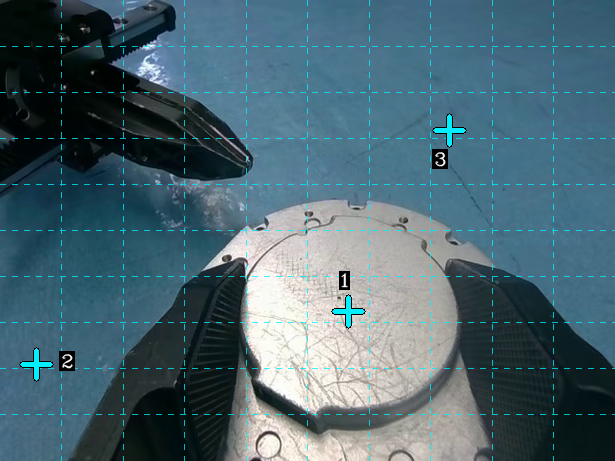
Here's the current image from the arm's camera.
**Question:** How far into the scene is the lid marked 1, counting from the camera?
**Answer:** 9.2 centimetres

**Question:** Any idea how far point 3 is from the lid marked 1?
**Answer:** 17.1 centimetres

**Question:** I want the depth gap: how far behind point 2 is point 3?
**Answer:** 8.7 centimetres

